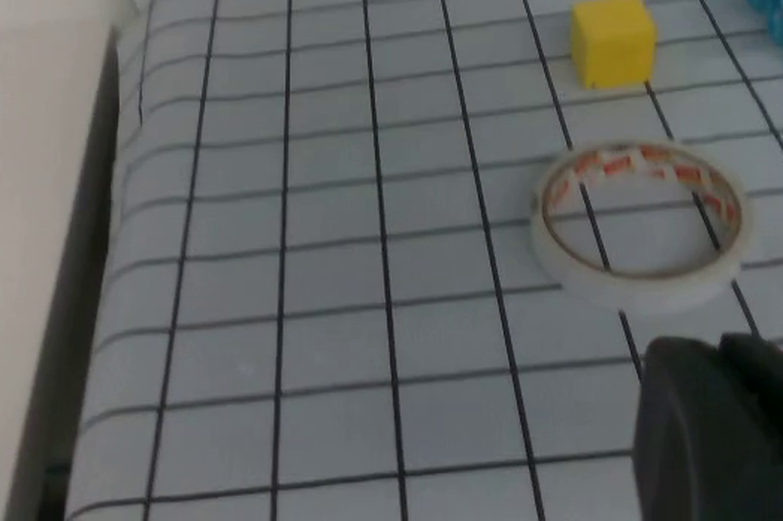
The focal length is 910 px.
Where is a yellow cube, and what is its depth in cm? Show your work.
Position in the image: (611, 27)
Endpoints: (571, 41), (655, 41)
Apparent size = 655 - 571 = 84 px
True size ≈ 4.5 cm
Distance = focal length × true size / apparent size = 910 × 4.5 / 84 = 48.8 cm
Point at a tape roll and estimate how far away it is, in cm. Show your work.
Position in the image: (671, 290)
Endpoints: (531, 227), (752, 227)
Apparent size = 752 - 531 = 221 px
True size ≈ 9.4 cm
Distance = focal length × true size / apparent size = 910 × 9.4 / 221 = 38.7 cm
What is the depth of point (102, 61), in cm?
70.1
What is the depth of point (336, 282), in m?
0.430
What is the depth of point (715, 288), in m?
0.394
